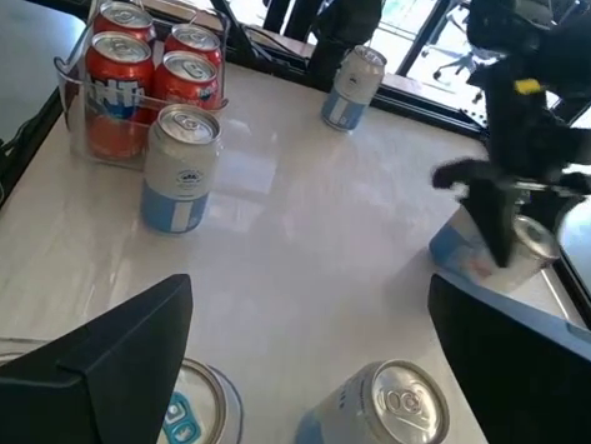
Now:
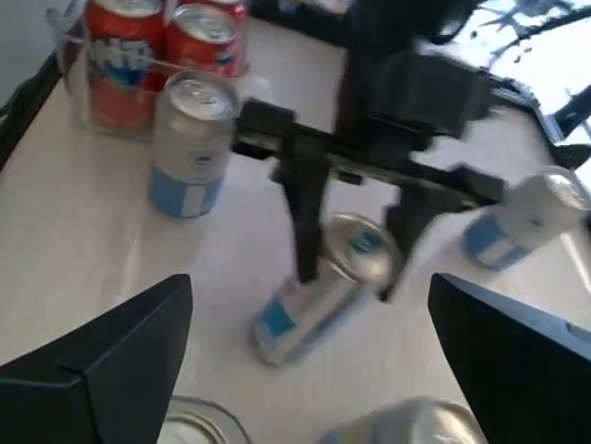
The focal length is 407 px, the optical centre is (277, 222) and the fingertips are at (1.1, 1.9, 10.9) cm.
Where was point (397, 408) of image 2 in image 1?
[362, 371]
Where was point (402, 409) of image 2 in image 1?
[366, 371]
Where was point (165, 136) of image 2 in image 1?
[156, 159]
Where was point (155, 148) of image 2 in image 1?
[147, 170]
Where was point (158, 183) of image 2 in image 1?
[148, 201]
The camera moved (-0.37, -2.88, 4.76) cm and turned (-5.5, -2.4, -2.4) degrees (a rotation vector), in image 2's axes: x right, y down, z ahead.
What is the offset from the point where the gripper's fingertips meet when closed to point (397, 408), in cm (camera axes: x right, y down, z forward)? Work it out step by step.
Match in image 1: (362, 371)
Lens distortion: small
Corrected for the turn = (362, 371) rotated by (5.5, 2.4, 2.4) degrees = (372, 333)
Shift in y = 333 - 408 = -75 px
Pixels from centre = 333 - 222 = 111 px
Depth = (focal length * move down - pixels from centre * move ahead) / shift = (407 * (-2.88) - 111 * 4.76) / (-75) = (-1172.16 - 528.36) / (-75) = -1700.52 / (-75) = 22.7 cm
Right of the camera = (x - centre x) * depth / focal length = (397 - 277) * 22.7 / 407 = 6.7 cm
Down from the camera = (y - centre y) * depth / focal length = (408 - 222) * 22.7 / 407 = 10.4 cm
Offset = (right, down, depth) - fingertips = (6.7, 10.4, 22.7) - (1.1, 1.9, 10.9) = (5.6, 8.5, 11.8) cm
If I closed now, would that point be between the fingertips? no
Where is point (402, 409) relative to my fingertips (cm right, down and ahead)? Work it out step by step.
Match in image 1: (366, 371)
Lens distortion: small
Corrected for the turn = (366, 371) rotated by (5.5, 2.4, 2.4) degrees = (376, 333)
Shift in y = 333 - 409 = -76 px
Pixels from centre = 333 - 222 = 111 px
Depth = (focal length * move down - pixels from centre * move ahead) / shift = (407 * (-2.88) - 111 * 4.76) / (-76) = (-1172.16 - 528.36) / (-76) = -1700.52 / (-76) = 22.4 cm
Right of the camera: about 7.0 cm
Down from the camera: about 10.4 cm
Offset = (right, down, depth) - fingertips = (7.0, 10.4, 22.4) - (1.1, 1.9, 10.9) = (5.9, 8.5, 11.5) cm
If I closed now, would that point be between the fingertips? no
